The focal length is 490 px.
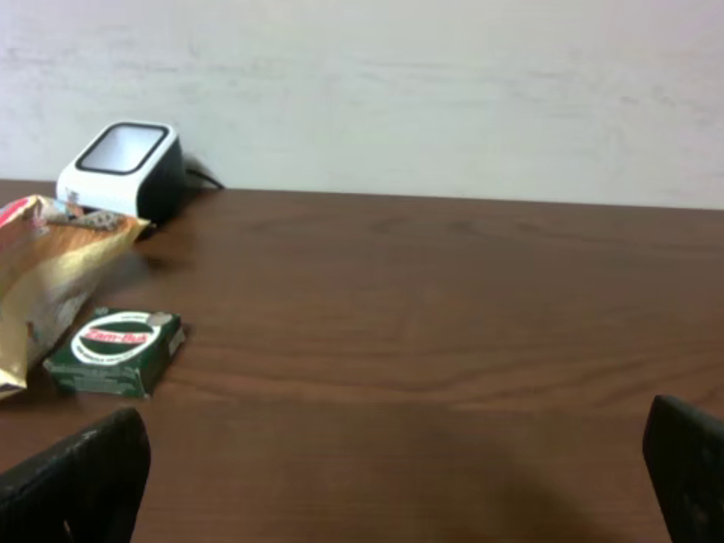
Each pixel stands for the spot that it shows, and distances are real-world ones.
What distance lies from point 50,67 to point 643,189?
714mm

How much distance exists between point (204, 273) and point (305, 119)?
0.230m

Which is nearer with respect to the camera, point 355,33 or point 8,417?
point 8,417

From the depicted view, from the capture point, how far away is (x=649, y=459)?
3.64 inches

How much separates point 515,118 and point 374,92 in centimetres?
16.6

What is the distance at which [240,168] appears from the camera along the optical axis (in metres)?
0.609

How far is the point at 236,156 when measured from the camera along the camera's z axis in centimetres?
60.1

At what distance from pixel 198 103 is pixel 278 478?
0.451 meters

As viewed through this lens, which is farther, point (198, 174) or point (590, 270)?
point (198, 174)

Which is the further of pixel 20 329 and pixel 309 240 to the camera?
pixel 309 240

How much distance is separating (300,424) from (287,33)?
41.7 cm

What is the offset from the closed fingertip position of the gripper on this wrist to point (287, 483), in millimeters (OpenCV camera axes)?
(-45, 83, 178)

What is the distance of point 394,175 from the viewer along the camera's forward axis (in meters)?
0.604

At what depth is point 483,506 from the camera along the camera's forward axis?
261 mm

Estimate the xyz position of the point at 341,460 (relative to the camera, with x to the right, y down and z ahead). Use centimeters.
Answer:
(-1.1, 11.0, 28.5)

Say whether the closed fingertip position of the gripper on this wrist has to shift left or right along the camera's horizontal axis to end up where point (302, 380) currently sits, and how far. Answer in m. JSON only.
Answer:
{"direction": "left", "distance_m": 0.045}

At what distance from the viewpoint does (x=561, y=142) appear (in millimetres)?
573

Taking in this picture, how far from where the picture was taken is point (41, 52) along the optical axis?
0.550 metres

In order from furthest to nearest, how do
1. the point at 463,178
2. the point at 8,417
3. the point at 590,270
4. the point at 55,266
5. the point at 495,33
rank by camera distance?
the point at 463,178, the point at 495,33, the point at 590,270, the point at 55,266, the point at 8,417

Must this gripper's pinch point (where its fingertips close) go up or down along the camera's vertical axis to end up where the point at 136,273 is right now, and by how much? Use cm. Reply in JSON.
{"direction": "up", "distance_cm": 3.2}

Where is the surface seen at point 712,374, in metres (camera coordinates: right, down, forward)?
(0.260, 0.077, 0.348)

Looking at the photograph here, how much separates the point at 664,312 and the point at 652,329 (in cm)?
3.2

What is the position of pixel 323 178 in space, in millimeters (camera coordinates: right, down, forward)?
(-47, -115, 611)

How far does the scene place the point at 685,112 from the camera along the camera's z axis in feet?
1.798

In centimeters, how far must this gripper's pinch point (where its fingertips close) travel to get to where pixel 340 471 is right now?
20.1

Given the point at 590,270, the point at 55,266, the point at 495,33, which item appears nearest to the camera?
the point at 55,266

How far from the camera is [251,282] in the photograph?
44.2cm
